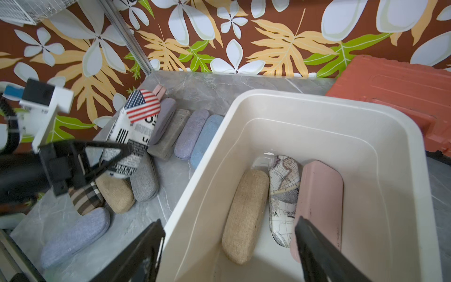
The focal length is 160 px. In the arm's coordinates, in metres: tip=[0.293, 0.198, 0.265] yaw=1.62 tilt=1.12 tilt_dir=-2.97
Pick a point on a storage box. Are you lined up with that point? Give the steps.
Storage box: pixel (364, 138)
Where the gripper would land if lowered straight down: (257, 255)
Offset right in the picture ~ 0.176 m
Offset up in the picture ~ 0.124 m
Picture right, in the arm's axes = (cos(yaw), sin(yaw)) = (cos(1.62), sin(1.62)) = (-0.049, 0.999)
Picture up, in the arm's axes = (-sin(yaw), cos(yaw)) = (-0.999, -0.049)
Move = offset right * picture right + offset up * picture up = 0.176 * (-0.049, 0.999) + 0.124 * (-0.999, -0.049) = (-0.133, 0.170) m
Target = tip + move = (0.293, 0.198) + (-0.133, 0.170) = (0.160, 0.368) m
Distance to move = sqrt((-0.133)**2 + 0.170**2) = 0.216 m
Lined up (within 0.02 m)? 0.216 >= 0.02, so no
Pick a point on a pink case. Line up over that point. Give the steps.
Pink case: pixel (320, 198)
Where the gripper would land if lowered straight down: (257, 255)
Offset right in the picture ~ 0.118 m
Offset up in the picture ~ 0.074 m
Picture right, in the arm's axes = (cos(yaw), sin(yaw)) = (cos(1.62), sin(1.62)) = (-0.049, 0.999)
Picture up, in the arm's axes = (-sin(yaw), cos(yaw)) = (-0.999, -0.049)
Move = offset right * picture right + offset up * picture up = 0.118 * (-0.049, 0.999) + 0.074 * (-0.999, -0.049) = (-0.080, 0.114) m
Target = tip + move = (0.293, 0.198) + (-0.080, 0.114) = (0.213, 0.312) m
Distance to move = sqrt((-0.080)**2 + 0.114**2) = 0.139 m
Lined up before moving (within 0.02 m)? 0.139 >= 0.02, so no
